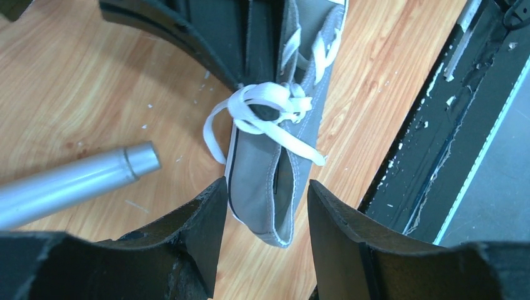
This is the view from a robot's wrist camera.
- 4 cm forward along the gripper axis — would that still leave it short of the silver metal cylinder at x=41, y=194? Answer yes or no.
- No
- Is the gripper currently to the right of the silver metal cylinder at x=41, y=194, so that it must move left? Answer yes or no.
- Yes
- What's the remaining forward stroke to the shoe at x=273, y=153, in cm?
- Roughly 4.0 cm.
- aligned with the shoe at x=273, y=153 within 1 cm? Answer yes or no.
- No
